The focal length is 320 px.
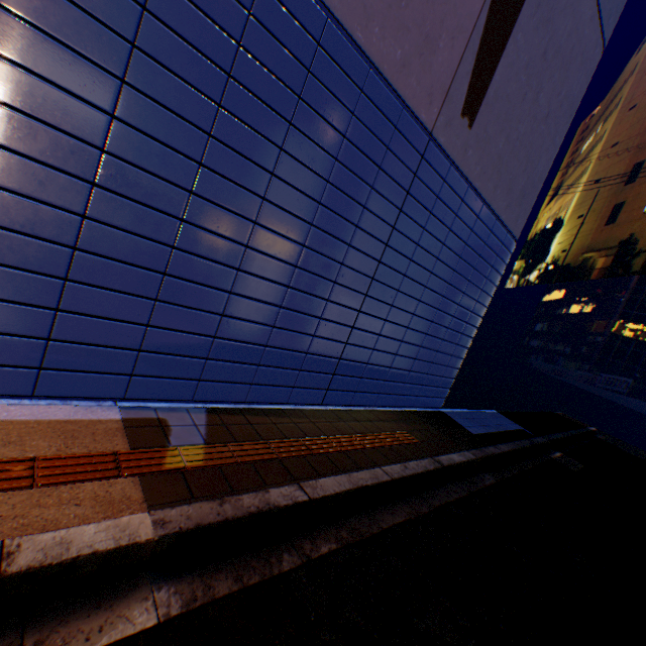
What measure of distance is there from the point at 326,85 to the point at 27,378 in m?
4.13

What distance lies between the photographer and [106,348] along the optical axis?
311 cm

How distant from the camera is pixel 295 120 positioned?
3.49 metres

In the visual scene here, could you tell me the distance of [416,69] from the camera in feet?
14.0

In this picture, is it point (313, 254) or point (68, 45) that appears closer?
point (68, 45)

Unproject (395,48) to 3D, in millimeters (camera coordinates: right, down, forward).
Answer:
(887, -3367, 3969)

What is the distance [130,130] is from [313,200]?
196 cm

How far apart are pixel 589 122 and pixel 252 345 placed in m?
56.4

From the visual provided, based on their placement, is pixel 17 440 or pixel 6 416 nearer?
pixel 17 440

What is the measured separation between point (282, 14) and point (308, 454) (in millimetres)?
4524

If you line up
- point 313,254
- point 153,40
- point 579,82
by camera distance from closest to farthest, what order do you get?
point 153,40 < point 313,254 < point 579,82

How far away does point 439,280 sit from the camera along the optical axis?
20.5 ft

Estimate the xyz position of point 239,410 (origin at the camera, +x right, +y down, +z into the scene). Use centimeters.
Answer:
(-107, 113, 417)

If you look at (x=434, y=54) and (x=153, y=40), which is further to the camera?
(x=434, y=54)

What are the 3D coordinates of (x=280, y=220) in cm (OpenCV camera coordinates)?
(-50, -120, 377)

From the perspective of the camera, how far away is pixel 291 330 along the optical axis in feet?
14.5

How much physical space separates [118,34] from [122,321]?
2.30 meters

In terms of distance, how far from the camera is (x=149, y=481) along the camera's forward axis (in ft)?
8.23

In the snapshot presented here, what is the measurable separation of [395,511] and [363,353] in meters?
2.49

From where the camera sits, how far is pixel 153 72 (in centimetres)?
264

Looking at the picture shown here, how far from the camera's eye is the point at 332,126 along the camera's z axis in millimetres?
3781

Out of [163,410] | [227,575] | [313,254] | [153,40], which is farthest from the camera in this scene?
[313,254]

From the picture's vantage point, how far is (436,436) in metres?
6.12
